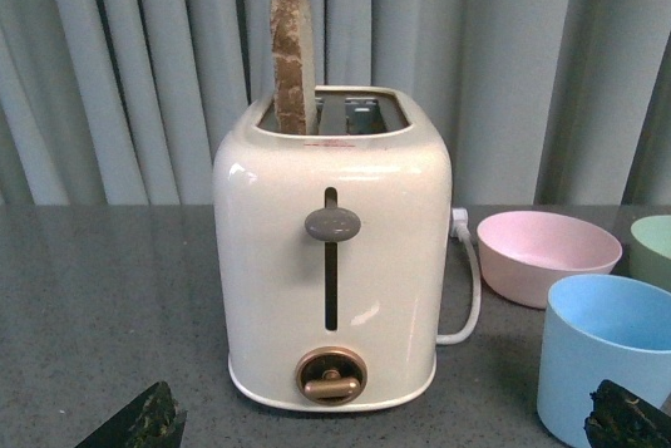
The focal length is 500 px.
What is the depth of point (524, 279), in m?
0.397
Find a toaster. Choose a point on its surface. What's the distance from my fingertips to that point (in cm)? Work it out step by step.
Where the fingertips would meet: pixel (374, 388), depth: about 10.2 cm
Toaster: pixel (332, 216), depth: about 21.3 cm
Forward = object depth - fingertip depth = 21.3 - 10.2 = 11.1 cm
Right of the fingertips: about -0.8 cm
Down from the fingertips: about -5.0 cm
Straight-line distance = sqrt(forward^2 + right^2 + down^2) = sqrt(11.1^2 + (-0.8)^2 + (-5.0)^2) = 12.2 cm
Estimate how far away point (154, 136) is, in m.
0.570
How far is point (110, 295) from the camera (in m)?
0.430
